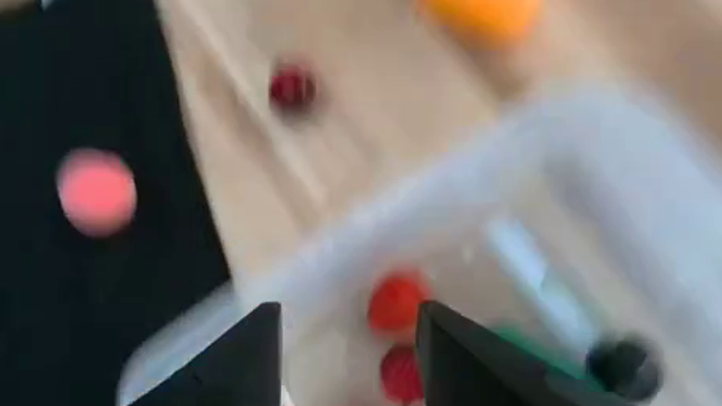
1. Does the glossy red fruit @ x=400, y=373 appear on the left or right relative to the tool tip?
right
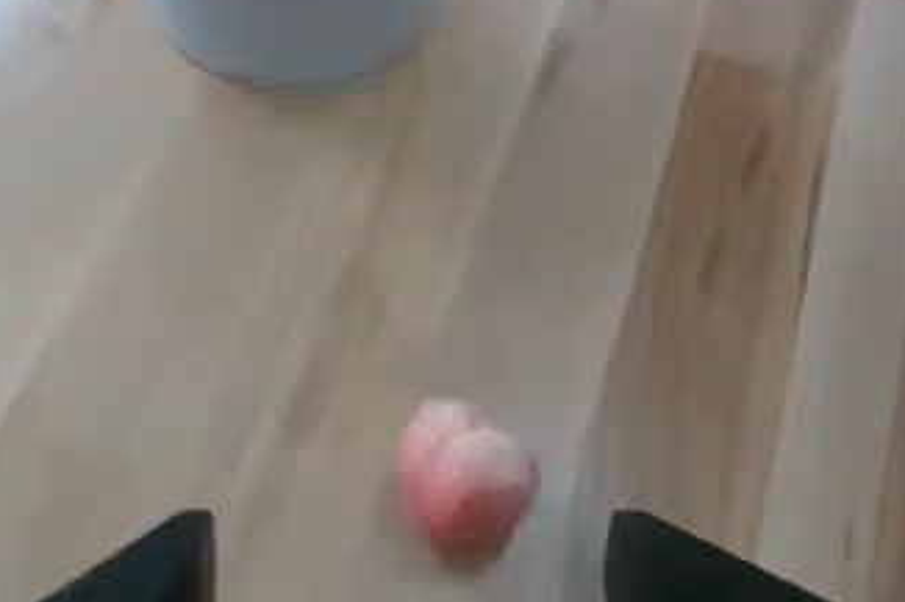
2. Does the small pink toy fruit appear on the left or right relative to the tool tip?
right
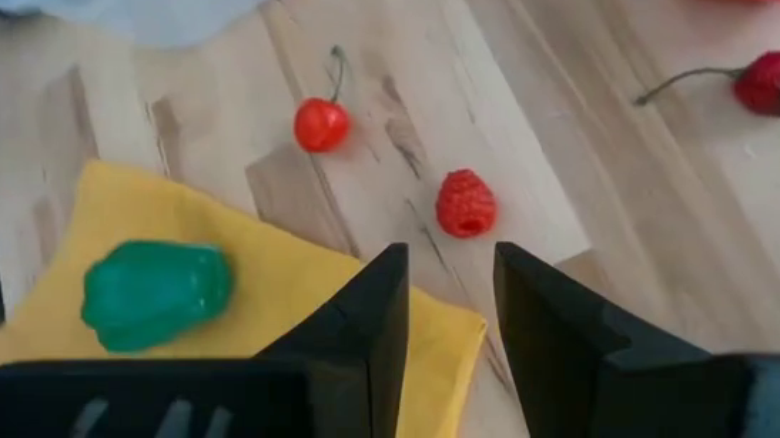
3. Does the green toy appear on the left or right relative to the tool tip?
left
